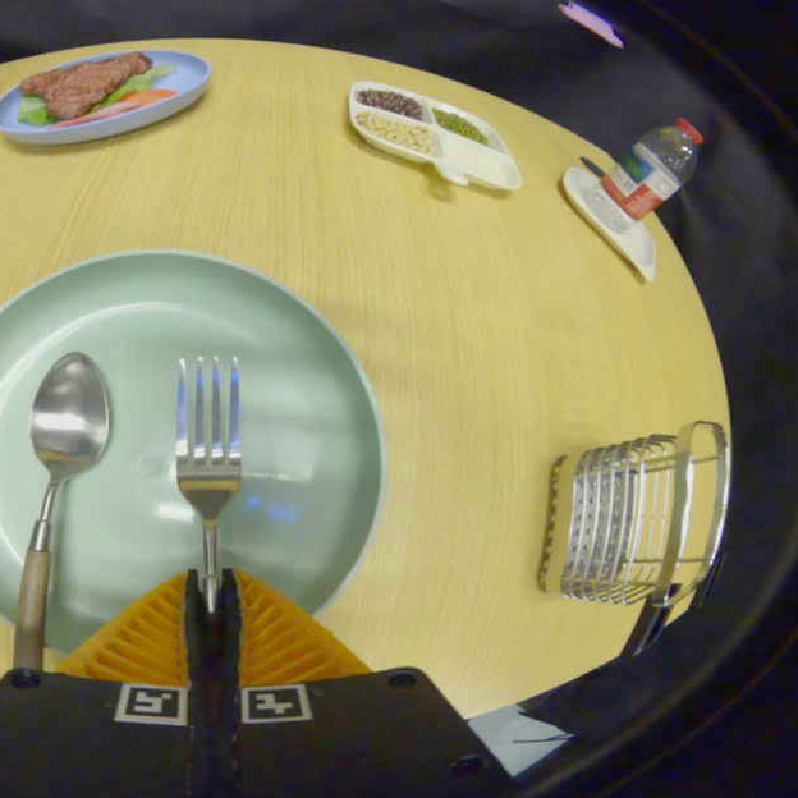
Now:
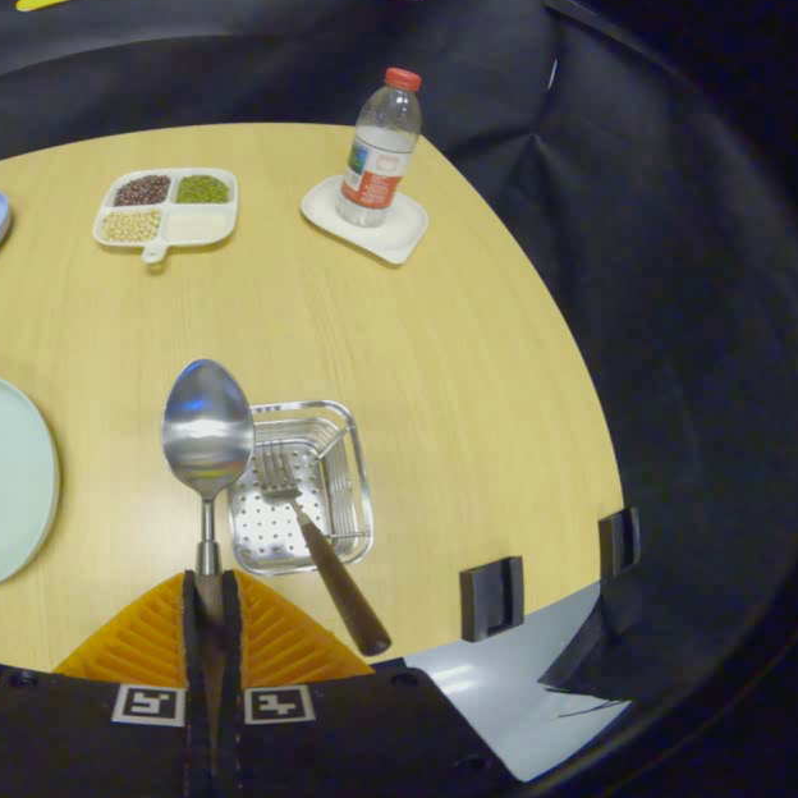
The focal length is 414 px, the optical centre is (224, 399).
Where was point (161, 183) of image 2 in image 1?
[412, 104]
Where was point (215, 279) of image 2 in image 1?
[508, 230]
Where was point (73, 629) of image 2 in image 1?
hidden
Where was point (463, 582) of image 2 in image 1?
[645, 605]
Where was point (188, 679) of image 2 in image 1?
on the gripper
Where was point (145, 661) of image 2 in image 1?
on the gripper
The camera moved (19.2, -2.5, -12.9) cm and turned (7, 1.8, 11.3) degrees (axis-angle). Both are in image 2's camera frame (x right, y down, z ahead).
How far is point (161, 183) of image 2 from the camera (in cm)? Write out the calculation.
In image 1: (412, 104)
Lens distortion: too large to triangulate
Estimated depth ≈ 44.4 cm
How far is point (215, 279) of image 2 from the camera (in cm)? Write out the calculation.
In image 1: (508, 230)
Lens distortion: too large to triangulate
Estimated depth ≈ 39.1 cm
